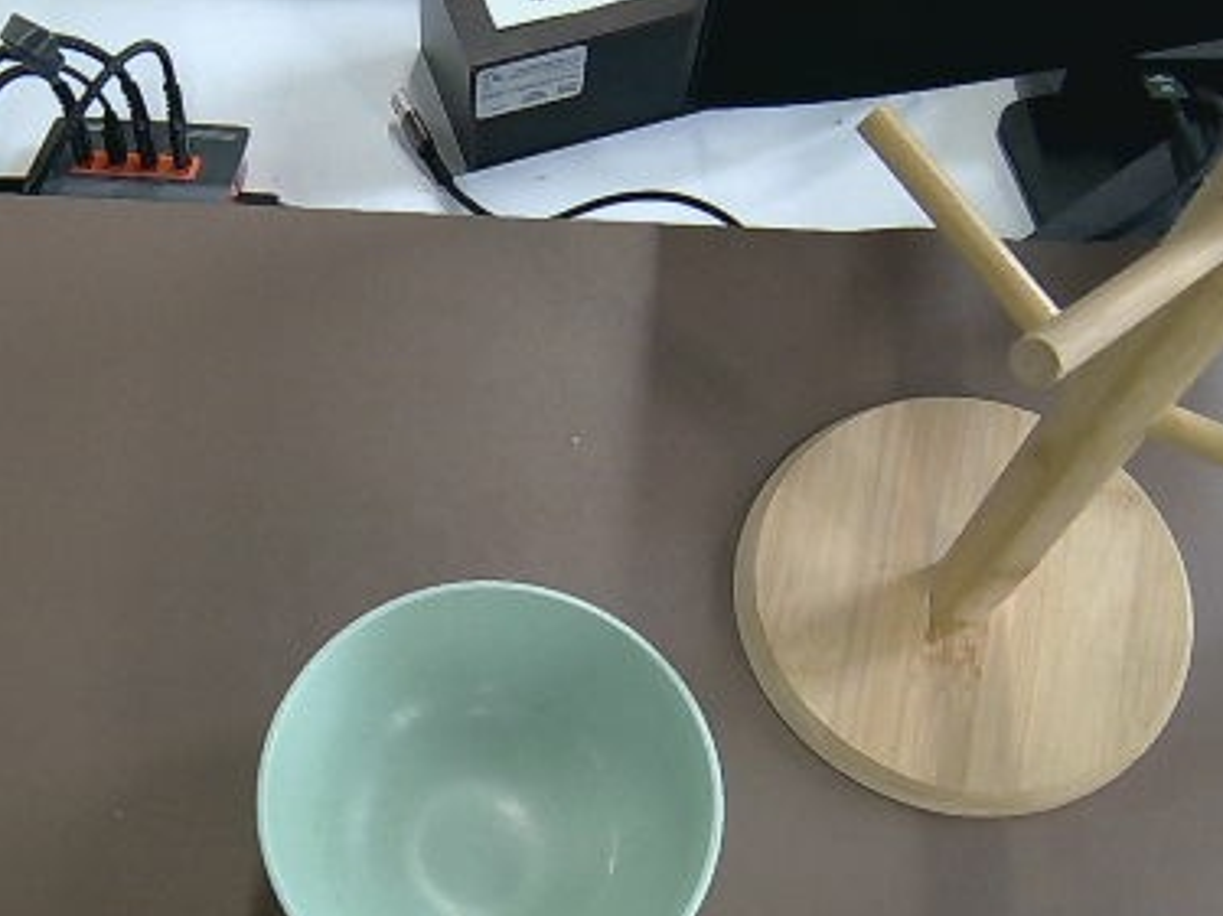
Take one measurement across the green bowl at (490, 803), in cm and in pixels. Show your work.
Real size ≈ 13.3 cm
Edges: (259, 805), (722, 805)
Size in the image = 722 - 259 = 463 px
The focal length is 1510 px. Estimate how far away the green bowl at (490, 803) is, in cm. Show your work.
Distance from the camera = focal length × real size / size in the image = 1510 × 13.3 / 463 = 43.4 cm
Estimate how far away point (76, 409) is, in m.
0.55
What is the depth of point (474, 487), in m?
0.53
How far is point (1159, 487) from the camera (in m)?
0.53
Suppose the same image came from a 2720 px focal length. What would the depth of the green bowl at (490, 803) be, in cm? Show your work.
Distance from the camera = focal length × real size / size in the image = 2720 × 13.3 / 463 = 78.1 cm
